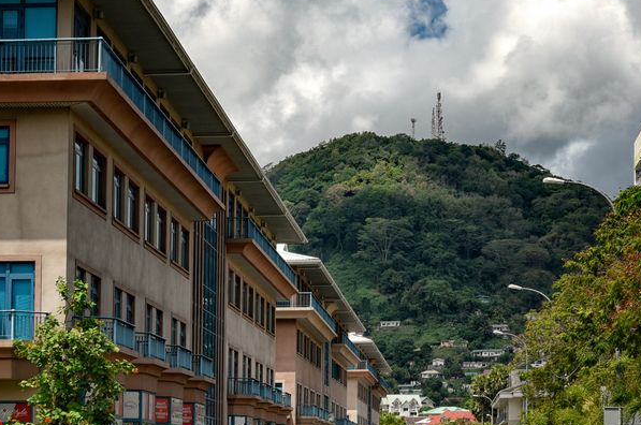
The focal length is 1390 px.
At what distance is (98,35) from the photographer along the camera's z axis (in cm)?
4204

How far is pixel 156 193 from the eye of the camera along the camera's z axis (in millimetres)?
50474

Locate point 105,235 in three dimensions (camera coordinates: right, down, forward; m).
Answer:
(-6.69, 0.72, 43.14)

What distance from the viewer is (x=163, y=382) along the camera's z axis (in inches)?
1918

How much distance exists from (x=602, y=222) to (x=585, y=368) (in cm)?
1027

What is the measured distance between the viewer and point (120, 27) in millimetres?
44215

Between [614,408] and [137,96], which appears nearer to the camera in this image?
[137,96]

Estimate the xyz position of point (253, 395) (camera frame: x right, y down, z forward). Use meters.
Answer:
(-3.29, 9.05, 68.38)

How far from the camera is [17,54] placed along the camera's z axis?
39.0 meters

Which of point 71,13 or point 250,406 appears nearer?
point 71,13

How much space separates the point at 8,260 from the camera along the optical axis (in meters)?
39.0

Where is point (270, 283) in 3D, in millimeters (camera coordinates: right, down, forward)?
(-2856, 4039, 78390)

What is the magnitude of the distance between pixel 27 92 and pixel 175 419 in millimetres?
17077

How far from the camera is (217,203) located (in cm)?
5656

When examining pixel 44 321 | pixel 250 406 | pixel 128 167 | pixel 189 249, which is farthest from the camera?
pixel 250 406

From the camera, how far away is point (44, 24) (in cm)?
3961

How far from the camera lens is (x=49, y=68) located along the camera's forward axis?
127ft

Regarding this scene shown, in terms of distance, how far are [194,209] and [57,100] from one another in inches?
661

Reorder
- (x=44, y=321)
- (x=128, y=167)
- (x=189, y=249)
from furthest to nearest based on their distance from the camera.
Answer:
1. (x=189, y=249)
2. (x=128, y=167)
3. (x=44, y=321)

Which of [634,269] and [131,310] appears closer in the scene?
[634,269]

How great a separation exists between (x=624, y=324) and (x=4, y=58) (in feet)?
60.6

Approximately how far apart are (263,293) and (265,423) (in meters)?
7.50

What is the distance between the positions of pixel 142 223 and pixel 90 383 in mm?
13765
